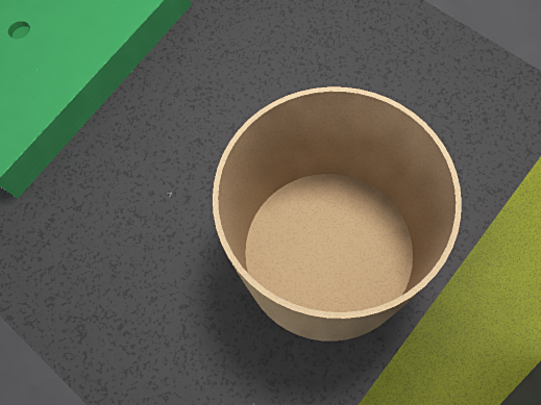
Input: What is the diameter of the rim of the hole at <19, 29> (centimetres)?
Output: 1.4 cm.
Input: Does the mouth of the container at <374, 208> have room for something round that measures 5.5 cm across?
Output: Yep.
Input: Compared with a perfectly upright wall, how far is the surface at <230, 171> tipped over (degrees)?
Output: 1°.
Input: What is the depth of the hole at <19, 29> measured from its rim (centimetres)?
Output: 0.5 cm.
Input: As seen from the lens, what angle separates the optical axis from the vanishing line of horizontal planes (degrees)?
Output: 69°.
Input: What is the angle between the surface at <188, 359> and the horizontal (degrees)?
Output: 0°.
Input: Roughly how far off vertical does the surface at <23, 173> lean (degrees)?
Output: 0°.
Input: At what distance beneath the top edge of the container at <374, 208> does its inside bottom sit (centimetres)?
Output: 9.0 cm.
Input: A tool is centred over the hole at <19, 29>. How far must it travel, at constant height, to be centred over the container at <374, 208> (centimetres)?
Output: 24.4 cm.
